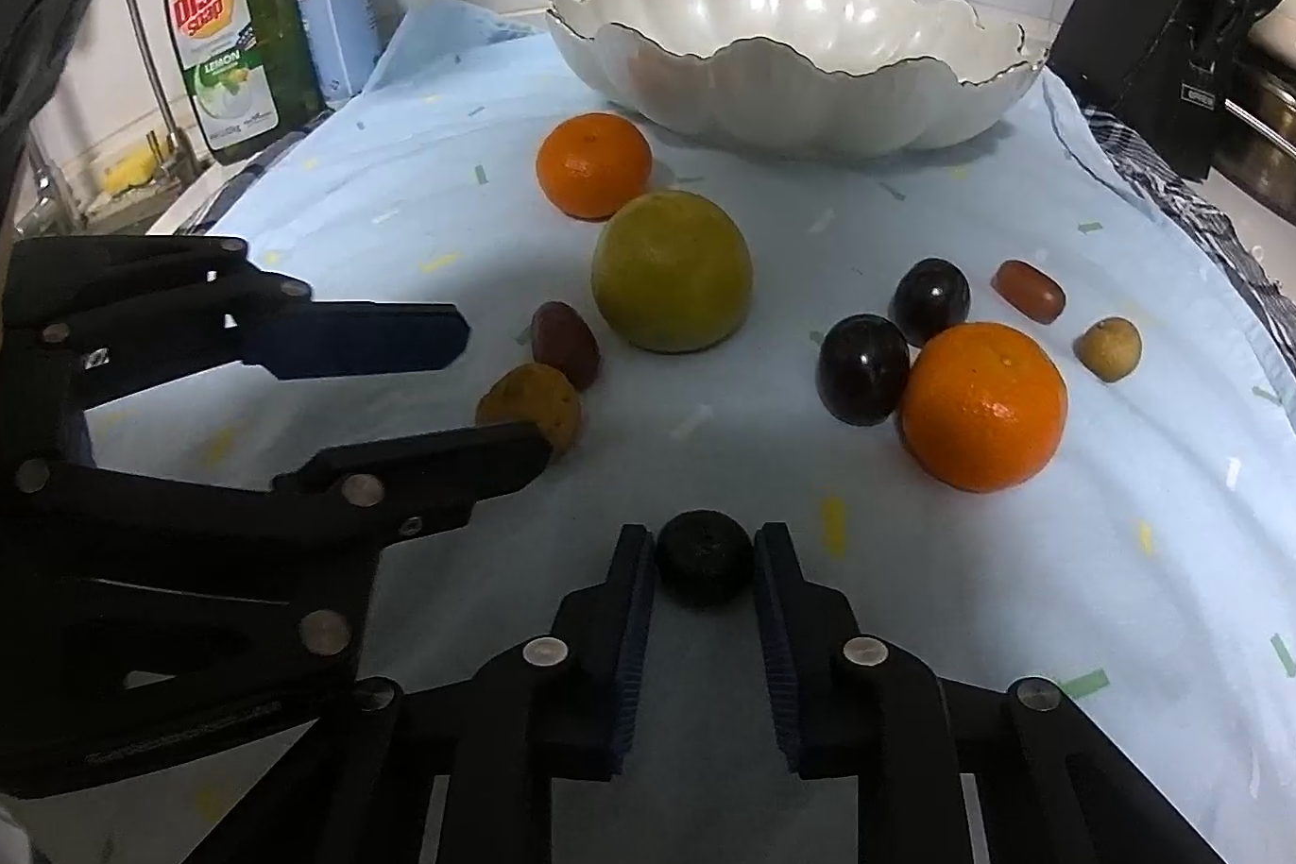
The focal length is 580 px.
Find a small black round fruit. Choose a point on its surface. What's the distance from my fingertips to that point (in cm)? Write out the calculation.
Where the fingertips would meet: pixel (707, 543), depth ≈ 12.9 cm
Small black round fruit: pixel (705, 558), depth ≈ 11.7 cm
Ahead = object depth − fingertip depth = 11.7 − 12.9 = -1.2 cm
Right of the fingertips ≈ -0.1 cm
Down from the fingertips ≈ 0.0 cm
Total distance = √(ahead² + right² + down²) = √((-1.2)² + (-0.1)² + 0.0²) = 1.2 cm
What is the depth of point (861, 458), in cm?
14.6
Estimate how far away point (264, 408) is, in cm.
15.6
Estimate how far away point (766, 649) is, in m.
0.097
